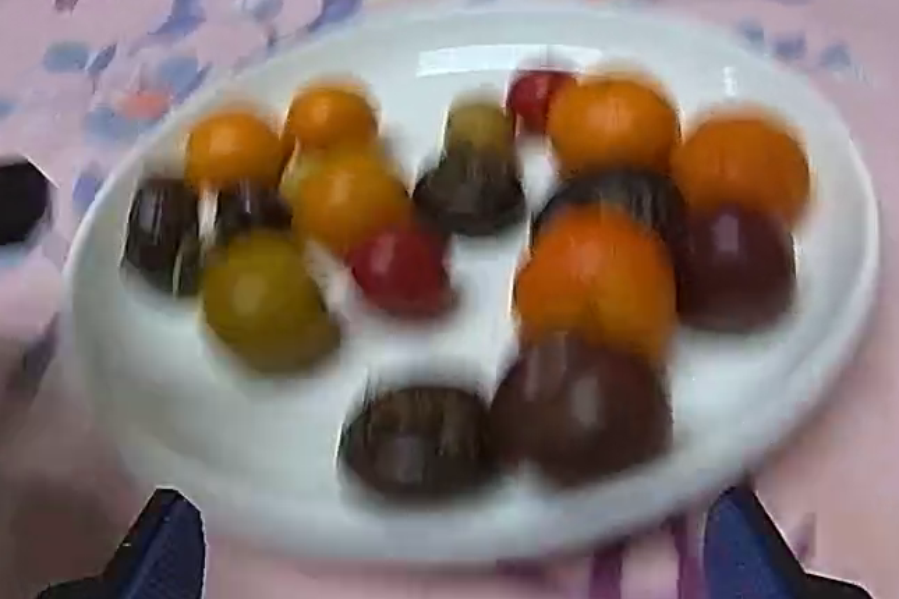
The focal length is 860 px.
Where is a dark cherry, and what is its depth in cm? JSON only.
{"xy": [733, 258], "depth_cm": 21.4}
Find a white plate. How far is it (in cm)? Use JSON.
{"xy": [223, 435], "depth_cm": 23.5}
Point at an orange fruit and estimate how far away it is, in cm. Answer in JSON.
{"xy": [733, 158], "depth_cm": 24.2}
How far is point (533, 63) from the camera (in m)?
0.340
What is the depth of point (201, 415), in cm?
24.0
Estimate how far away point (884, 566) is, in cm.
18.0
